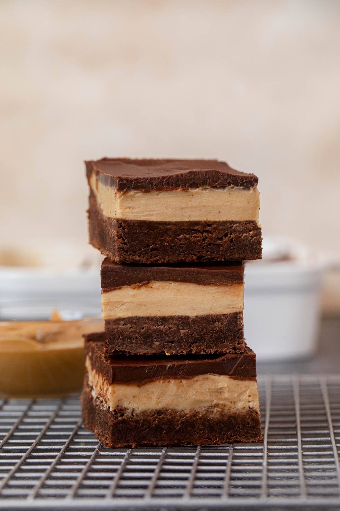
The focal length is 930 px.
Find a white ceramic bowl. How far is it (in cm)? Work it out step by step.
Position in the image: (282, 302)
Edges: (279, 358), (285, 242)
Size in pixels = √((285 - 279)² + (358 - 242)²) = 116 px
Actual size ≈ 5.0 cm
Distance from the camera = focal length · actual size / size in pixels = 930 · 5.0 / 116 = 40.1 cm
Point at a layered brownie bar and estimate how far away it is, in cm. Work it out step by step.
Position in the image: (170, 398)
Edges: (81, 395), (257, 404)
Size in pixels = √((257 - 81)² + (404 - 395)²) = 176 px
Actual size ≈ 5.5 cm
Distance from the camera = focal length · actual size / size in pixels = 930 · 5.5 / 176 = 29.1 cm
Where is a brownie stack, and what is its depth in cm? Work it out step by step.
Position in the image: (171, 303)
Edges: (169, 446), (171, 160)
Size in pixels = √((171 - 169)² + (446 - 160)²) = 286 px
Actual size ≈ 8.8 cm
Distance from the camera = focal length · actual size / size in pixels = 930 · 8.8 / 286 = 28.6 cm
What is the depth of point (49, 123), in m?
0.48
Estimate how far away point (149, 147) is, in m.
0.48
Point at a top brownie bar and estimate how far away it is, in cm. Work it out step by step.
Position in the image: (172, 211)
Edges: (90, 204), (257, 219)
Size in pixels = √((257 - 90)² + (219 - 204)²) = 168 px
Actual size ≈ 5.1 cm
Distance from the camera = focal length · actual size / size in pixels = 930 · 5.1 / 168 = 28.2 cm
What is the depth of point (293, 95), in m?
0.48
